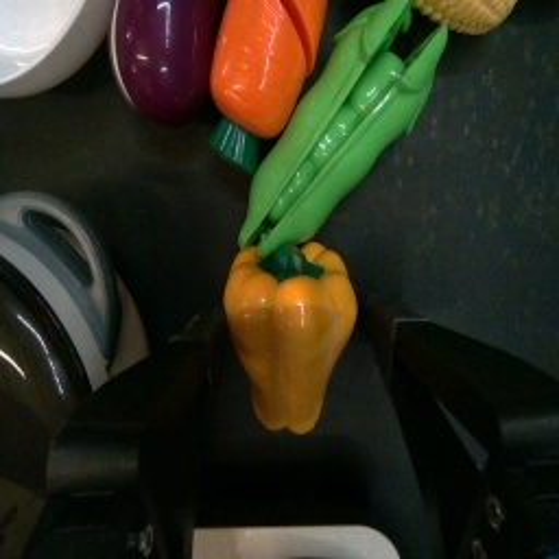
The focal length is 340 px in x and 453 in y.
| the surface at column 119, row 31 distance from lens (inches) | 5 |
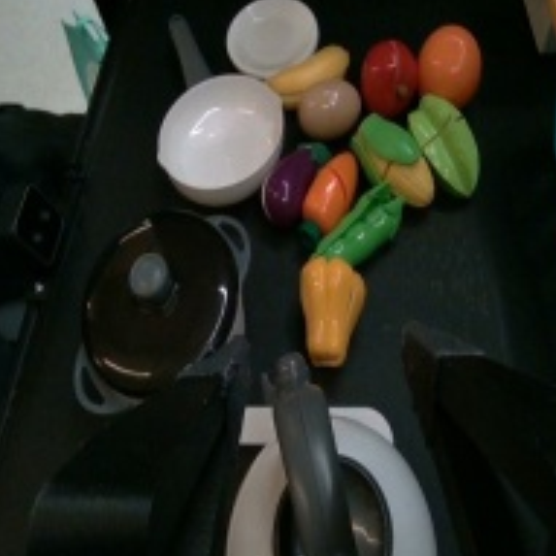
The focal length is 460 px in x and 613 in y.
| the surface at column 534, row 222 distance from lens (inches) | 15 |
